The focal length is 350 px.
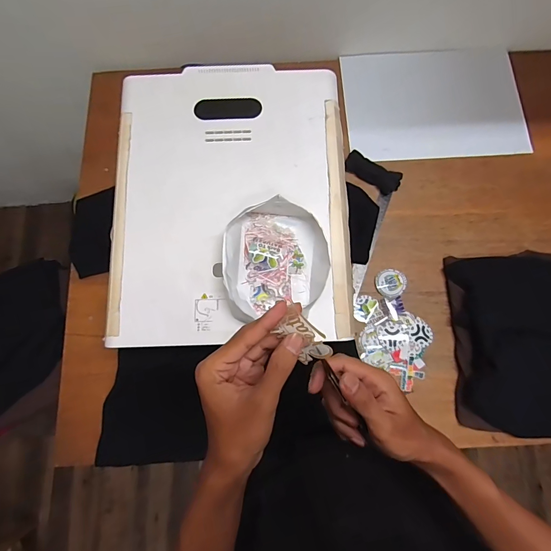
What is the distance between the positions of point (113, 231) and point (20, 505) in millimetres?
1389

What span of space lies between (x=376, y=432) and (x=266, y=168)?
0.463 meters

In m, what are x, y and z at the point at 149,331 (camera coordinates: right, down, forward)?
(-0.203, 0.089, 0.563)

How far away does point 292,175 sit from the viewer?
2.014ft

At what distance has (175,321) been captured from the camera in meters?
0.563

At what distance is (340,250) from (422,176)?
35.1cm

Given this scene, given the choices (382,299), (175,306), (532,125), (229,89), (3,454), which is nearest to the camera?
(175,306)

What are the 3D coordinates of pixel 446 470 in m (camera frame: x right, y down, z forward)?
(0.165, 0.188, 0.338)

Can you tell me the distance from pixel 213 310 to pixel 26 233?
157.6 centimetres

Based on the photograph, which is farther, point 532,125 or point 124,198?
point 532,125

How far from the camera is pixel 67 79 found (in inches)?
67.08

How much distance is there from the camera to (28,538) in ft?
4.298

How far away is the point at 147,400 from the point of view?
2.268 ft

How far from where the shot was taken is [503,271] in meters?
0.714

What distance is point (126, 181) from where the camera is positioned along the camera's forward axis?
615 millimetres

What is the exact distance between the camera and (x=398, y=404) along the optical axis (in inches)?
13.02

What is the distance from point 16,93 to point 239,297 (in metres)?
1.846

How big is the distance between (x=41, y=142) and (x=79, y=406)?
61.62 inches

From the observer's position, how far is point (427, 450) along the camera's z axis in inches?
12.93

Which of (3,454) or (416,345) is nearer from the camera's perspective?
(416,345)

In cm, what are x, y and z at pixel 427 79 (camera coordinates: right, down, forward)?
(37.3, -48.3, 85.9)

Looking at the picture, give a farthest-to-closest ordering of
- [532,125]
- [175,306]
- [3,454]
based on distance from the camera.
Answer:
[3,454], [532,125], [175,306]

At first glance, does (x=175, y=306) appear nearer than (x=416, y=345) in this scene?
Yes
